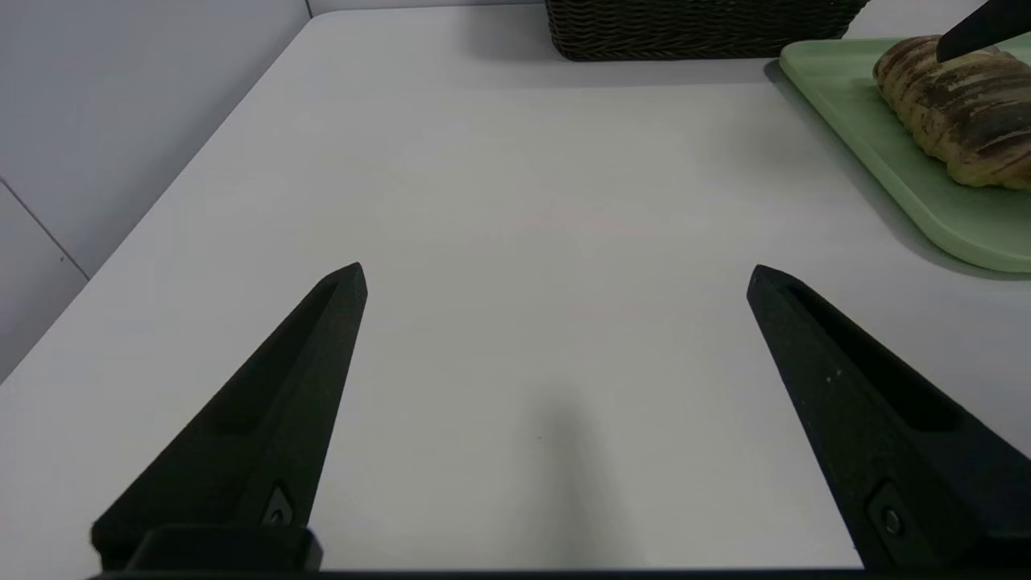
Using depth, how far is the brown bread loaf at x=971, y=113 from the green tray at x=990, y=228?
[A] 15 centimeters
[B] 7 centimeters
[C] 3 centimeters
[B] 7 centimeters
